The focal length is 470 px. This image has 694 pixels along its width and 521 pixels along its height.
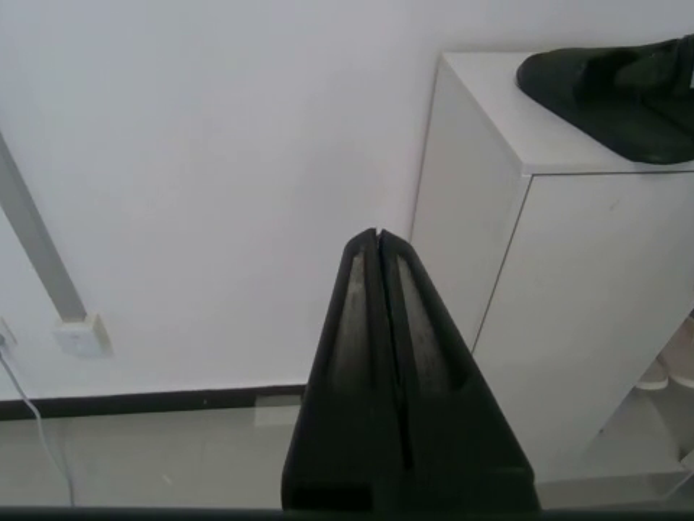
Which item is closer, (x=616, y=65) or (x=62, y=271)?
(x=616, y=65)

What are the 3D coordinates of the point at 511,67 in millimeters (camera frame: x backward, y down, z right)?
(-616, -249, 212)

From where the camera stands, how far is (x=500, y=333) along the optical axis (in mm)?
563

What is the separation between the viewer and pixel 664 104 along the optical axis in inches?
18.77

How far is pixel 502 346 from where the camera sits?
581 millimetres

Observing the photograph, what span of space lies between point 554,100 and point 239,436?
990 millimetres

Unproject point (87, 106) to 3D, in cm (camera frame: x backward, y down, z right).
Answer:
(-65.7, -21.6, -36.3)

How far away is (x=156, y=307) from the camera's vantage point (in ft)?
3.071

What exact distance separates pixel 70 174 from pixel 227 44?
1.068 ft

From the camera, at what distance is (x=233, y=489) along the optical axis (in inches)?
41.53

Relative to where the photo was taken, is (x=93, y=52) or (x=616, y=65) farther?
(x=93, y=52)

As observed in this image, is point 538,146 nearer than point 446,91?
Yes

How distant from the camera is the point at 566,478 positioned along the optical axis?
37.23 inches

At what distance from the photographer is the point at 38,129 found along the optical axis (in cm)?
67.2

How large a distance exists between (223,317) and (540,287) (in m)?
0.661

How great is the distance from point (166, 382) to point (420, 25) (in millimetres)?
926

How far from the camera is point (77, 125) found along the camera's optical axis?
0.674 meters

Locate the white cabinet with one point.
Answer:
[573,290]
